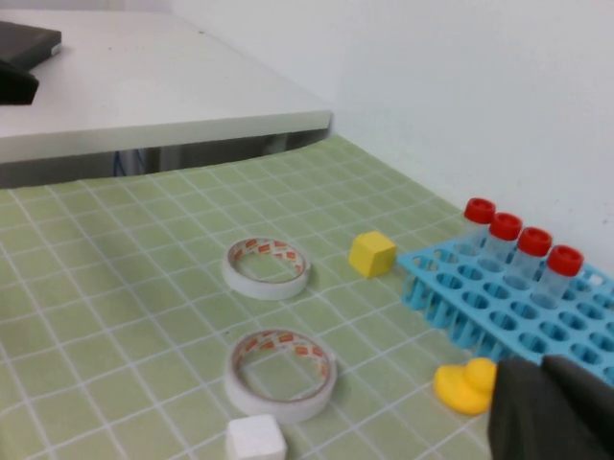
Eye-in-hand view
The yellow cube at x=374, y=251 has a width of 5 centimetres.
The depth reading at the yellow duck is 50 centimetres.
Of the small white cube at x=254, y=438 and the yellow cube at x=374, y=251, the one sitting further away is the yellow cube.
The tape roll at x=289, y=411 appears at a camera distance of 46 centimetres.
